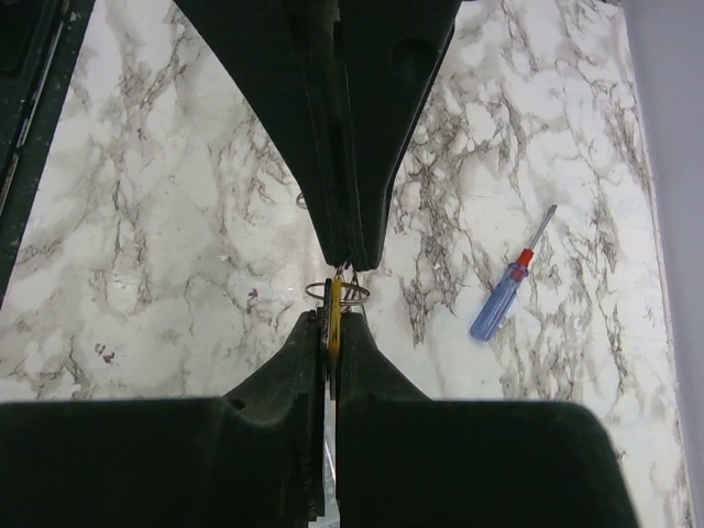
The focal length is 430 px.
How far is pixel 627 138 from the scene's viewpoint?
0.592 m

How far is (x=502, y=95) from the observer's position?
1.827 ft

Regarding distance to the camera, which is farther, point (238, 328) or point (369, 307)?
point (369, 307)

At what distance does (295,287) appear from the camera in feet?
1.409

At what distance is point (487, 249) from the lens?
493 mm

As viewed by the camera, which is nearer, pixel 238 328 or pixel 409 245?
pixel 238 328

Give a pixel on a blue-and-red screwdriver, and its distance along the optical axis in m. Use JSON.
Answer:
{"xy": [506, 295], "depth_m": 0.464}

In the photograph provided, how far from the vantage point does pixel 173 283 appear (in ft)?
1.324

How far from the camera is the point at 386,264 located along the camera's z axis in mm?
458

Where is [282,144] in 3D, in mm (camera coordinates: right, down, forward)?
(-16, -28, 97)

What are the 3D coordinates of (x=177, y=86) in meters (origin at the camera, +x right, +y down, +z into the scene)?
(-0.189, -0.193, 0.456)

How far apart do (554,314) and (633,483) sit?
0.196 metres

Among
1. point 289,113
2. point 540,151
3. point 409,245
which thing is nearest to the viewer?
point 289,113

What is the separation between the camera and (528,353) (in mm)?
471

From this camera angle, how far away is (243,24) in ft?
0.239

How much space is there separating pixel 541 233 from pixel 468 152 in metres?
0.130

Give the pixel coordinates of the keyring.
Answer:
(317, 290)

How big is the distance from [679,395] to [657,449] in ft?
0.240

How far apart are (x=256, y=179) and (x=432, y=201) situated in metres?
0.196
